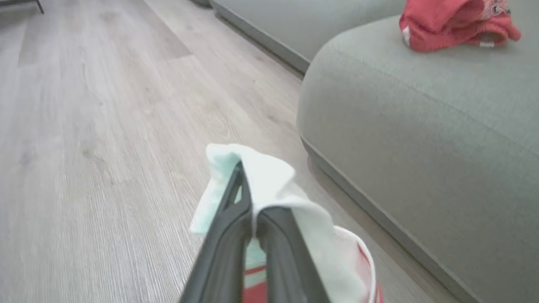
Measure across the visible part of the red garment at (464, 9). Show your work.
True size ≈ 16.3 cm
Edges: (402, 14), (508, 6)
Size in pixels = √((508 − 402)² + (14 − 6)²) = 106 px
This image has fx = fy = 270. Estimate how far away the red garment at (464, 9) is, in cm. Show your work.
Distance from the camera = focal length × true size ÷ size in pixels = 270 × 16.3 ÷ 106 = 41.5 cm
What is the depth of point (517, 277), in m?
0.33
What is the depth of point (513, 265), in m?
0.33
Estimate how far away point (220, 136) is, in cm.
82.8
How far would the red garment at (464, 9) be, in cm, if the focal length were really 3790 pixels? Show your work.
Distance from the camera = focal length × true size ÷ size in pixels = 3790 × 16.3 ÷ 106 = 582.8 cm
